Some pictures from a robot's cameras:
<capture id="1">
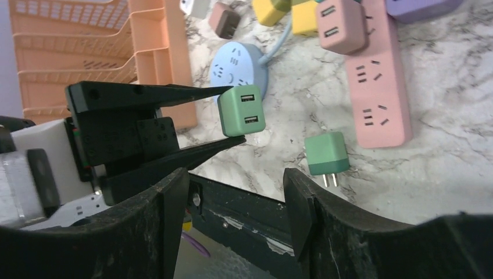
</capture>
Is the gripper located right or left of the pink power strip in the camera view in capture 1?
Left.

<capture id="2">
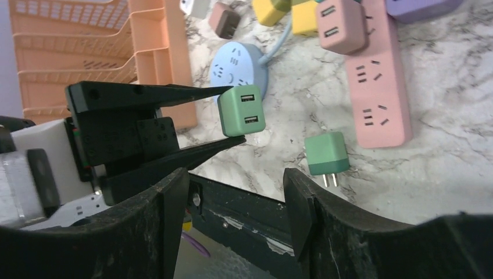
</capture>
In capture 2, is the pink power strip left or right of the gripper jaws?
Right.

